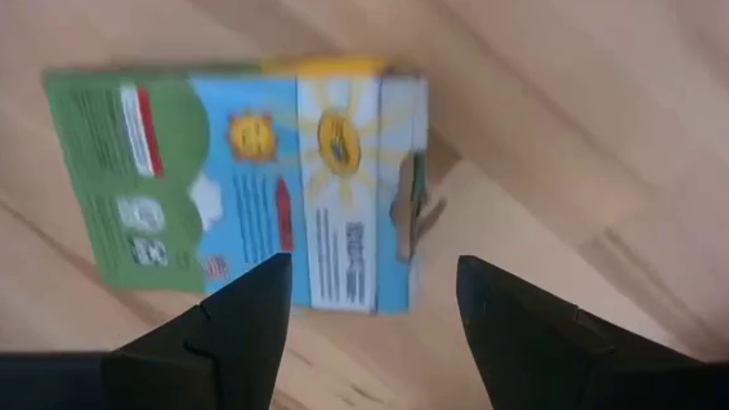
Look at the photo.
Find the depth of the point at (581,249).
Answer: 0.138 m.
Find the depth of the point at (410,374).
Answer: 0.170 m.
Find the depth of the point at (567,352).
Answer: 0.065 m.
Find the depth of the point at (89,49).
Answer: 0.137 m.
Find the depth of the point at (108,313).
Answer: 0.187 m.
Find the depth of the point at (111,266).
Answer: 0.135 m.
